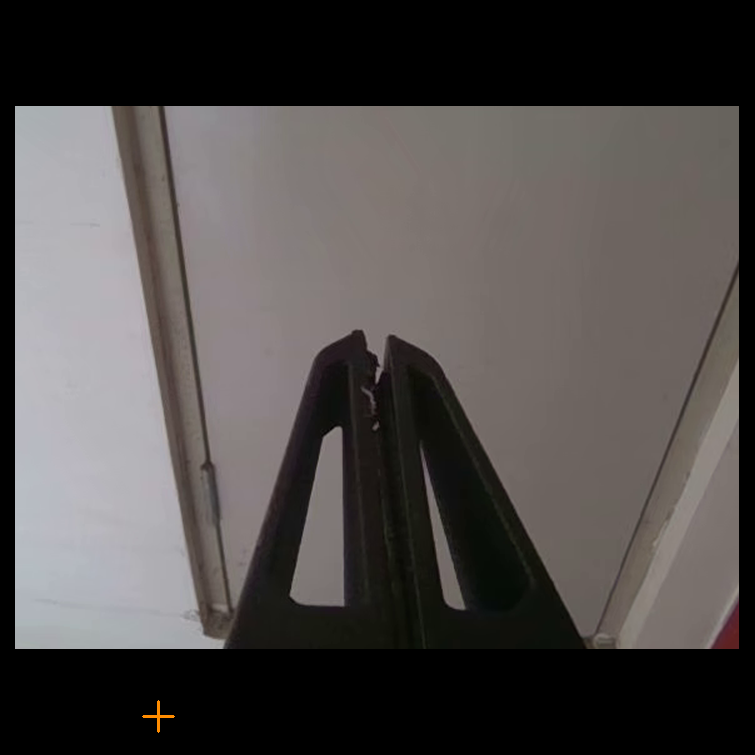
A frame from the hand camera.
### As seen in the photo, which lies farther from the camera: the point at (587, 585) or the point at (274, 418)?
The point at (587, 585).

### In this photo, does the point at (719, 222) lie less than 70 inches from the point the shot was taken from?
Yes.

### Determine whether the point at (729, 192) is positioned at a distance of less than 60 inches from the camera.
Yes.

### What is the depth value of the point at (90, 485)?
36 inches.

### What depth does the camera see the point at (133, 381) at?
32 inches.

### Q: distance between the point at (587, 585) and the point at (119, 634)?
25 inches.

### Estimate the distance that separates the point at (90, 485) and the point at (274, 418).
9 inches.

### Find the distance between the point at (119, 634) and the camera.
44 inches.

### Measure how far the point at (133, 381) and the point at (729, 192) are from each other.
23 inches.

